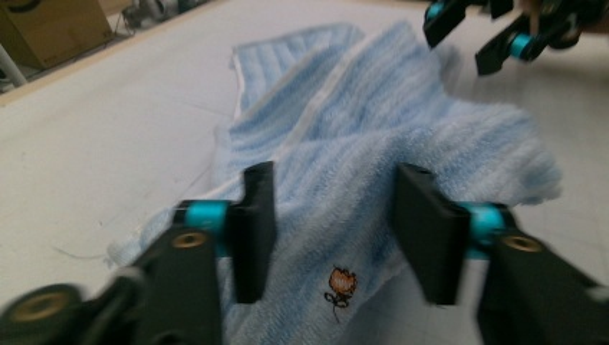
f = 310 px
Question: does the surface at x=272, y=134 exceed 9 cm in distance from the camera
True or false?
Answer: true

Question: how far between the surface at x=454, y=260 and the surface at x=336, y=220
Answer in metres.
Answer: Close to 0.036 m.

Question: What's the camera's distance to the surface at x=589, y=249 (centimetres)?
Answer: Its depth is about 16.0 cm.

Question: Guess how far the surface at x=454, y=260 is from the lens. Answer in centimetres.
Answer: 7.2 cm.

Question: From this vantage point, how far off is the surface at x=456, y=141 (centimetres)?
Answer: I'd estimate 10.3 cm.

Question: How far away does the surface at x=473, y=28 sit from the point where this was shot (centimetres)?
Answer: That's 40.3 cm.

